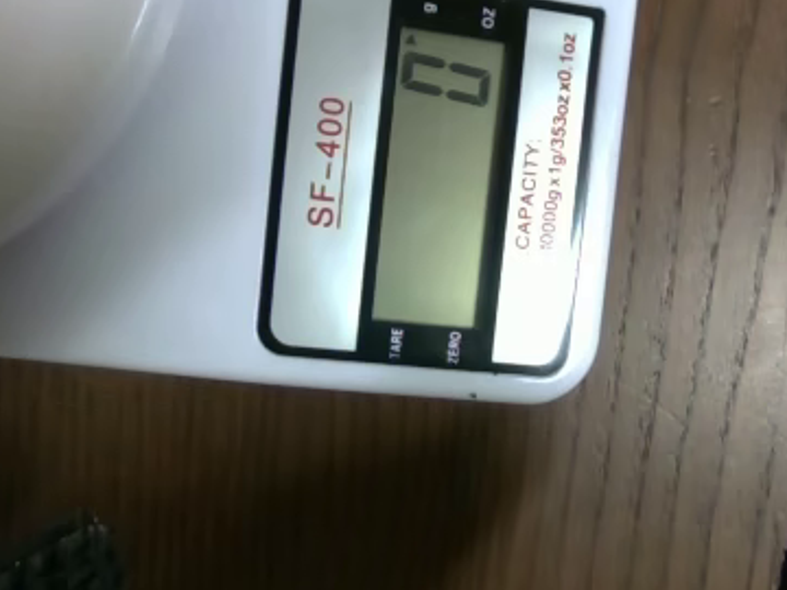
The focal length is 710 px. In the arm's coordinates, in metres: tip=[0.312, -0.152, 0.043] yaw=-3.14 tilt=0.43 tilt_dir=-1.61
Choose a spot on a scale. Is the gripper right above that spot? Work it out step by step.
Scale: pixel (329, 228)
Where the gripper would land: (448, 463)
Offset right in the picture ≈ -0.022 m
Offset up in the picture ≈ 0.046 m
Picture right, in the arm's axes = (cos(yaw), sin(yaw)) = (cos(-3.14), sin(-3.14)) = (-1.000, -0.002)
Picture up, in the arm's axes = (-sin(yaw), cos(yaw)) = (0.002, -1.000)
Move = offset right × picture right + offset up × picture up = -0.022 × (-1.000, -0.002) + 0.046 × (0.002, -1.000) = (0.022, -0.046) m
New position = tip + move = (0.312, -0.152) + (0.022, -0.046) = (0.334, -0.198) m
Distance to move = √(0.022² + (-0.046)²) = 0.051 m
Lined up (within 0.02 m)? 0.051 ≥ 0.02, so no
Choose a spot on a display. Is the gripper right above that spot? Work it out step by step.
Display: pixel (444, 123)
Where the gripper would land: (448, 463)
Offset right in the picture ≈ -0.002 m
Offset up in the picture ≈ 0.066 m
Picture right, in the arm's axes = (cos(yaw), sin(yaw)) = (cos(-3.14), sin(-3.14)) = (-1.000, -0.002)
Picture up, in the arm's axes = (-sin(yaw), cos(yaw)) = (0.002, -1.000)
Move = offset right × picture right + offset up × picture up = -0.002 × (-1.000, -0.002) + 0.066 × (0.002, -1.000) = (0.002, -0.066) m
New position = tip + move = (0.312, -0.152) + (0.002, -0.066) = (0.314, -0.218) m
Distance to move = √(0.002² + (-0.066)²) = 0.066 m
Lined up (within 0.02 m)? 0.066 ≥ 0.02, so no
